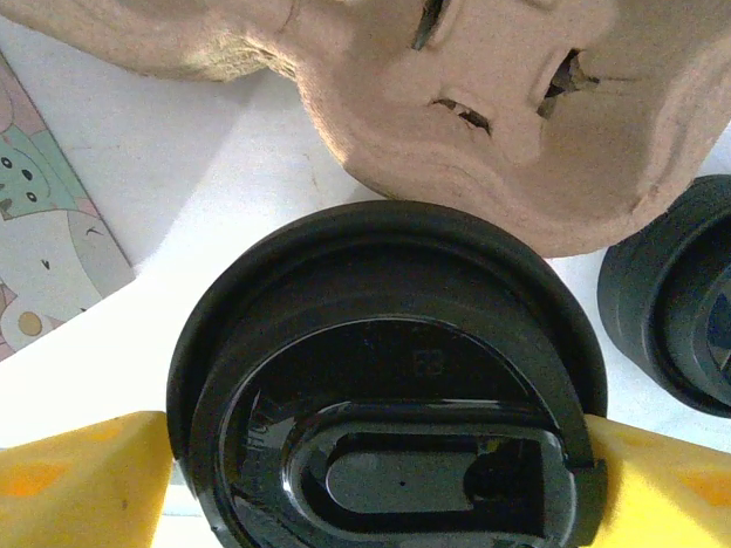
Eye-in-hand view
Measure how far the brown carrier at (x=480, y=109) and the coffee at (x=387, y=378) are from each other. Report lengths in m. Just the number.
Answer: 0.096
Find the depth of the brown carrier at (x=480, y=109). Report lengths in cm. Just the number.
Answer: 13.8
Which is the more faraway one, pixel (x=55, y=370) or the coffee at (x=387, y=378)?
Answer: pixel (x=55, y=370)
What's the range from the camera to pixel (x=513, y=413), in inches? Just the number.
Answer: 2.9
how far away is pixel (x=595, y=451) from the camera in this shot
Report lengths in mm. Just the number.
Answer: 81
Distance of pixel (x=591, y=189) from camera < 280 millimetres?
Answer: yes
